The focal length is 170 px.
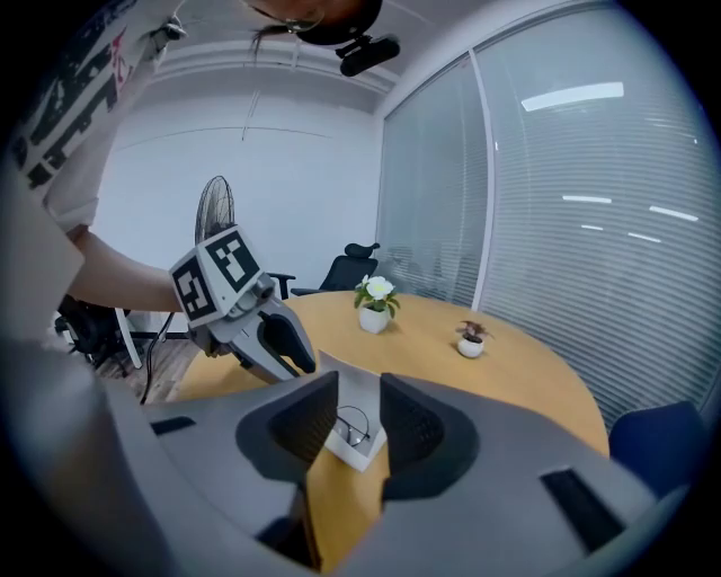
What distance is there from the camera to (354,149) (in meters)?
1.512

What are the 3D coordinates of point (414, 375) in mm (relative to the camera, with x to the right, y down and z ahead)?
(104, 171, 303)

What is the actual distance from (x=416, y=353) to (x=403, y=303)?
38.4cm

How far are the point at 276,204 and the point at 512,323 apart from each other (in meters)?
1.922

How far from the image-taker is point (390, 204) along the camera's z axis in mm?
1399

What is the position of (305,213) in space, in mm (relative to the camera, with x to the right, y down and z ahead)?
(-532, -725, 1523)

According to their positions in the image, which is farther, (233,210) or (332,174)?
(332,174)

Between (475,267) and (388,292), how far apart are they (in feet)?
2.015

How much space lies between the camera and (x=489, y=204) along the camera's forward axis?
622mm

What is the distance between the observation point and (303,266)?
1.632 metres

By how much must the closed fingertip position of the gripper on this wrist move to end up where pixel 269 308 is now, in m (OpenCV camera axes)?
(-0.113, -0.027, 0.101)

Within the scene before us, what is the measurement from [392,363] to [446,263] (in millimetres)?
782

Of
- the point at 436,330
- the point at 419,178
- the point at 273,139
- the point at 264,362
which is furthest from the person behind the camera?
the point at 273,139

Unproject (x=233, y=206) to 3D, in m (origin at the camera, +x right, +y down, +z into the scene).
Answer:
(-1.183, -0.761, 1.275)

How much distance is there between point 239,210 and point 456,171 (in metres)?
1.766

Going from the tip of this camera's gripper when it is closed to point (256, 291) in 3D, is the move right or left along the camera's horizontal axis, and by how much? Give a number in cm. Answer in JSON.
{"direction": "left", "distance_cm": 11.4}

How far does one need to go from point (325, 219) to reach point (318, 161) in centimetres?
60.5

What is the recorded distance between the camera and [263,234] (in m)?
1.440

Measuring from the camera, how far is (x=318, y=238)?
161.2cm

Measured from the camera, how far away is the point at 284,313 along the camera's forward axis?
8.77 inches

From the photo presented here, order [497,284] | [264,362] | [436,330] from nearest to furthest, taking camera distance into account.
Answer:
[264,362]
[436,330]
[497,284]

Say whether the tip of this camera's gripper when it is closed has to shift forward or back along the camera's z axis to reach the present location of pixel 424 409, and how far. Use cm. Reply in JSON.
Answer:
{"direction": "back", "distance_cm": 4.5}

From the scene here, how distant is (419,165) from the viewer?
3.373 ft

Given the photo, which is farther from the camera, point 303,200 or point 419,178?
point 303,200

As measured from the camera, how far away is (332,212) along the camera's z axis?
159.8 cm

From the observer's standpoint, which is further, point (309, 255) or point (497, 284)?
point (309, 255)

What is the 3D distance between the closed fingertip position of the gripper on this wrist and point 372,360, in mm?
259
